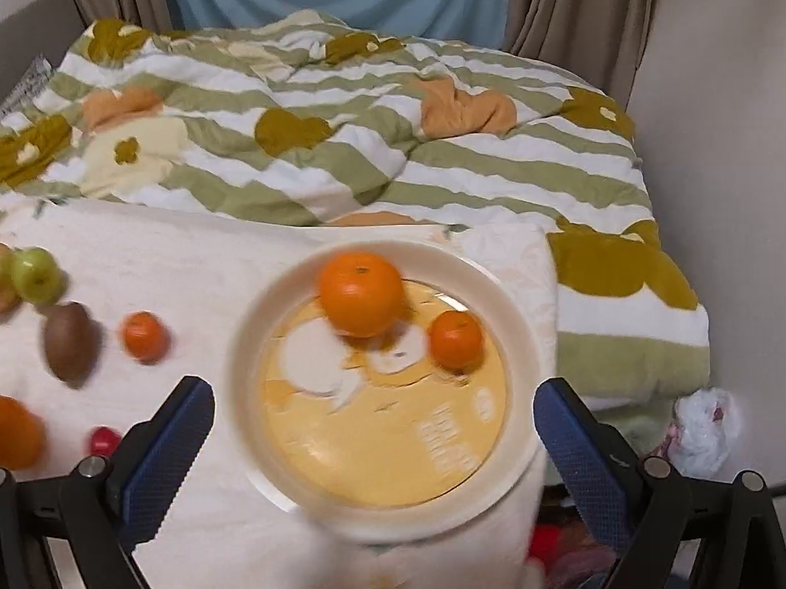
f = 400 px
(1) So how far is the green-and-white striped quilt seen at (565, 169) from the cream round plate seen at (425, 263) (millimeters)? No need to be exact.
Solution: 526
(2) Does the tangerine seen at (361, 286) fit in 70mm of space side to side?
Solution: Yes
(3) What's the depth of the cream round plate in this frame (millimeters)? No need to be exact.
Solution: 285
